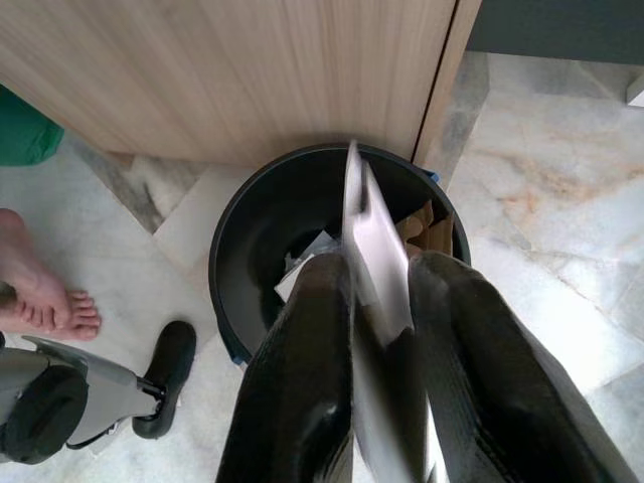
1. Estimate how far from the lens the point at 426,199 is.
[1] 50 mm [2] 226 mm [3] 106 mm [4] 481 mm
[4] 481 mm
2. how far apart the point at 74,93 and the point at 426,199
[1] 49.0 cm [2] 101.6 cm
[1] 49.0 cm
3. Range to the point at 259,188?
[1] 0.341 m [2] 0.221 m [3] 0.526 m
[3] 0.526 m
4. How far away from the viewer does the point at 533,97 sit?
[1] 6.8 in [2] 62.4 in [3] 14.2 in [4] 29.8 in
[4] 29.8 in
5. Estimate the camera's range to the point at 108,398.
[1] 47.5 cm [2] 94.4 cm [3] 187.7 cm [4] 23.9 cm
[1] 47.5 cm
